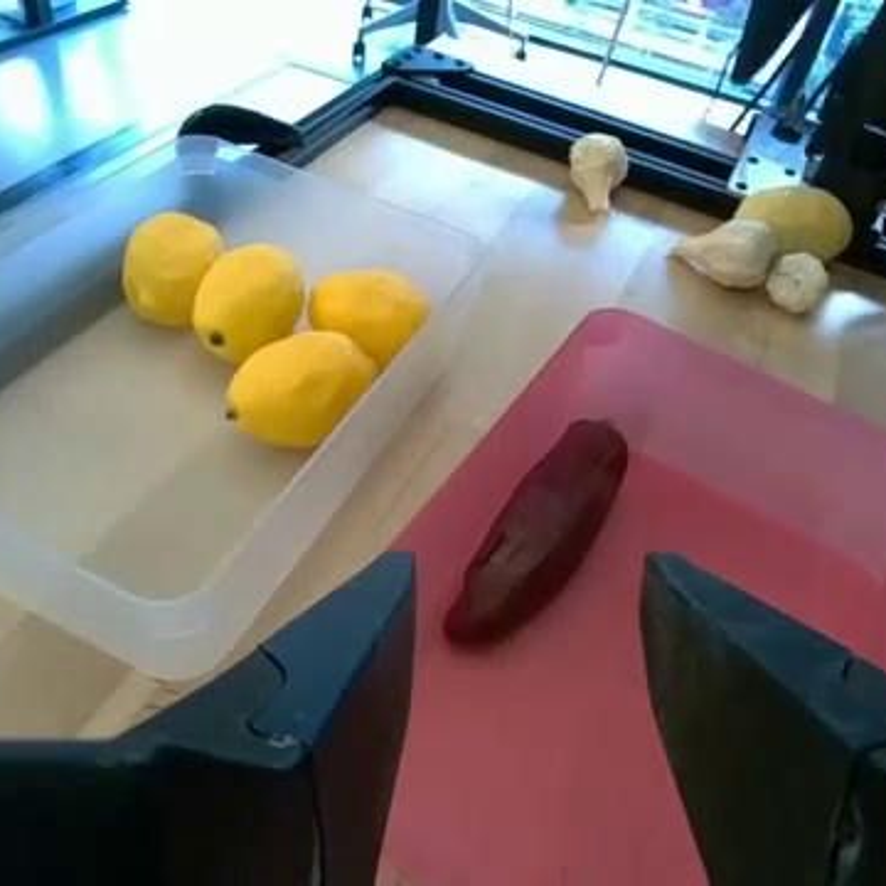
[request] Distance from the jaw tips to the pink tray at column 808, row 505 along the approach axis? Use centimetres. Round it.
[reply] 25 cm
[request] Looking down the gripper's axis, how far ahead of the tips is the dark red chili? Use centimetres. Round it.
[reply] 20 cm
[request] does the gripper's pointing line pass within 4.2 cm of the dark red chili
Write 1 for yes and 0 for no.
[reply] 0
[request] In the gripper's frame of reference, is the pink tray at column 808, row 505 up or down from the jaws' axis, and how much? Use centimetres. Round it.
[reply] down by 10 cm
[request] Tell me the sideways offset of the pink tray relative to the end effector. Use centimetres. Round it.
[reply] right by 16 cm
